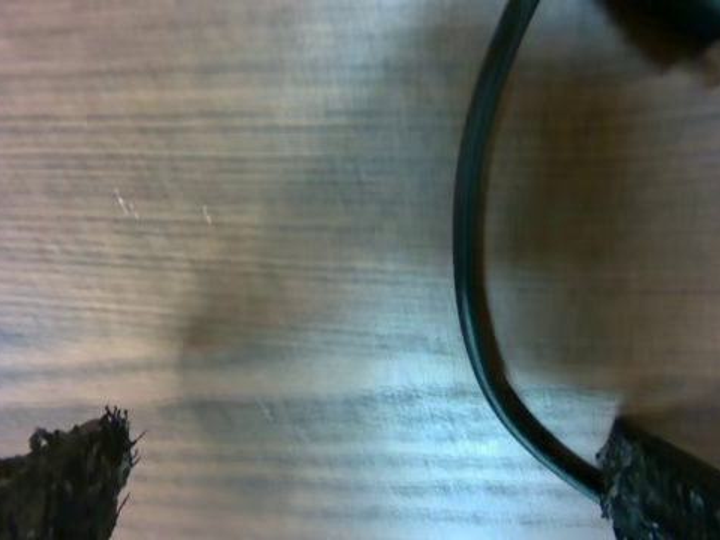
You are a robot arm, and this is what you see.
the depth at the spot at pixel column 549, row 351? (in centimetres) 9.2 cm
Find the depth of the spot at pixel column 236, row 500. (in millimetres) 131 mm
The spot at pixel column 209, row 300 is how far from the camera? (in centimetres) 10.8 cm
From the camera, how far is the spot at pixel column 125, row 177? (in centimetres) 10.2 cm
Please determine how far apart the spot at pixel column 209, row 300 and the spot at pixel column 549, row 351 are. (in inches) 2.8 in
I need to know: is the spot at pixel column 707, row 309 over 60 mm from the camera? Yes
